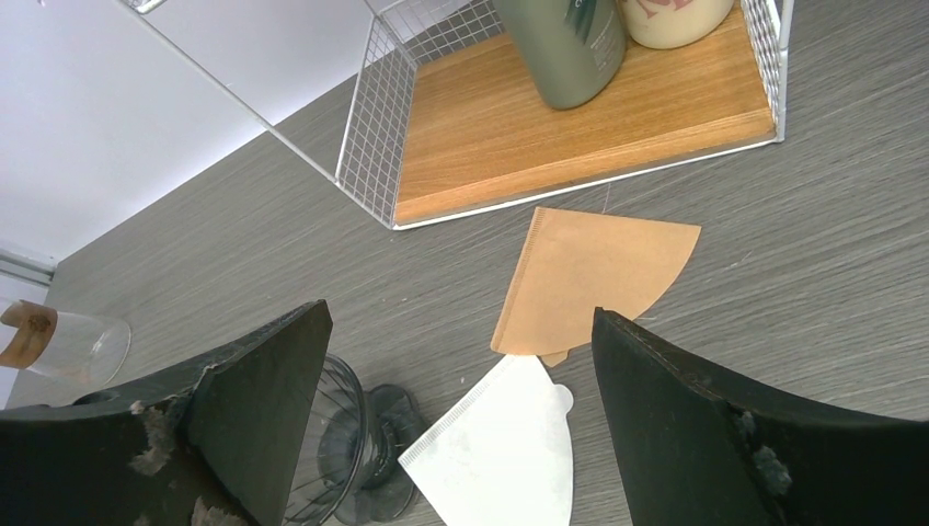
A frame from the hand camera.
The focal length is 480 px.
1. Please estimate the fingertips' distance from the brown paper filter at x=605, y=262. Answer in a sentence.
The gap from the gripper tips to the brown paper filter at x=605, y=262 is around 7.7 inches.
